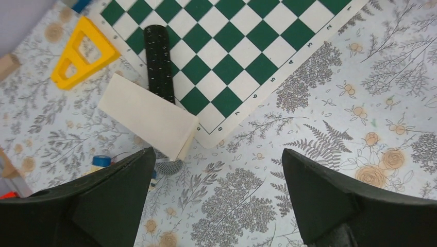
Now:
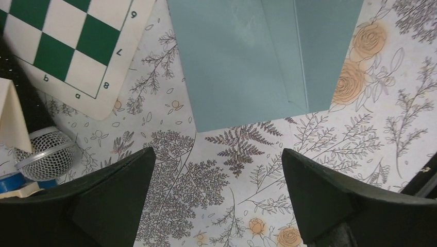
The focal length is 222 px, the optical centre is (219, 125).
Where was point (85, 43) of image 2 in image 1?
[217, 101]
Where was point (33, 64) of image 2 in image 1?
[180, 101]
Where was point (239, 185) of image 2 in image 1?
[281, 223]
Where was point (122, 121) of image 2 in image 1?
[220, 153]
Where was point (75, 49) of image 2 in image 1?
[210, 102]
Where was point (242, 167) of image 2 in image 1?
[288, 211]
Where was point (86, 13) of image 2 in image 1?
[227, 85]
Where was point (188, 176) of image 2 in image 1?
[249, 205]
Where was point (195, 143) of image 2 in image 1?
[262, 184]
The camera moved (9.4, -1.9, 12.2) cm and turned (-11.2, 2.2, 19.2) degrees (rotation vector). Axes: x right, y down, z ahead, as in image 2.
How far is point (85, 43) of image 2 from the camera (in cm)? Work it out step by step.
In image 1: (217, 101)
Lens distortion: small
With the camera's turn undone = (217, 101) rotated by (11.2, -2.2, -19.2) degrees = (193, 60)
Shift in x = 193 - 85 = 108 px
Pixels from centre = 193 - 219 = -26 px
Depth = (focal length * move right - pixels from centre * move ahead) / shift = (222 * 9.4 - (-26) * 12.2) / 108 = (2086.8 - (-317.2)) / 108 = 2404 / 108 = 22.3 cm
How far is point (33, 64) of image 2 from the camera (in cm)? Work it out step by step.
In image 1: (180, 101)
Lens distortion: small
With the camera's turn undone = (180, 101) rotated by (11.2, -2.2, -19.2) degrees = (156, 73)
Shift in x = 156 - 33 = 123 px
Pixels from centre = 156 - 219 = -63 px
Depth = (focal length * move right - pixels from centre * move ahead) / shift = (222 * 9.4 - (-63) * 12.2) / 123 = (2086.8 - (-768.6)) / 123 = 2855.4 / 123 = 23.2 cm
